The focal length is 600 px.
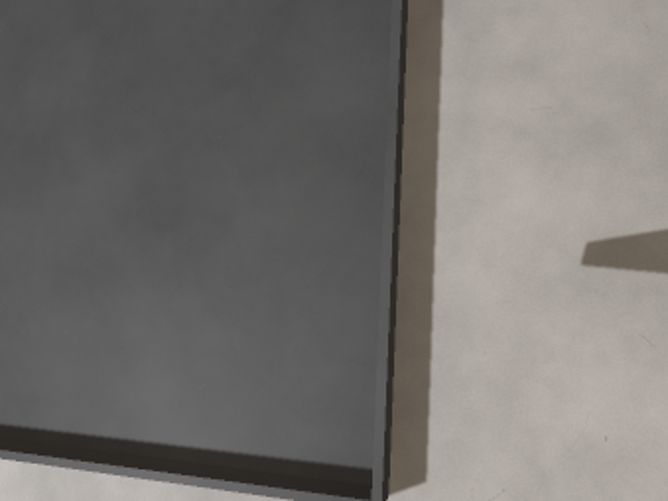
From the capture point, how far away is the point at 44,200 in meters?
0.331

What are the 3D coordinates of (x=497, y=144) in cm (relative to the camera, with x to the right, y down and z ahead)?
(7.3, -4.8, 29.1)

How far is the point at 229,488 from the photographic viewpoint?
262mm

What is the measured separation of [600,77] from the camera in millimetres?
286

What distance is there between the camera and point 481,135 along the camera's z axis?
29.3cm

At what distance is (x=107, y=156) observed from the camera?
327 mm

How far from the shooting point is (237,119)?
0.315 meters

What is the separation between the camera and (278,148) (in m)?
0.308

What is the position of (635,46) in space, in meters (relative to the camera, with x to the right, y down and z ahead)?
(0.130, -0.088, 0.286)

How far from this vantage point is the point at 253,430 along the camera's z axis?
29.0cm

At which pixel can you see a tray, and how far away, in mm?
(158, 180), 319 mm
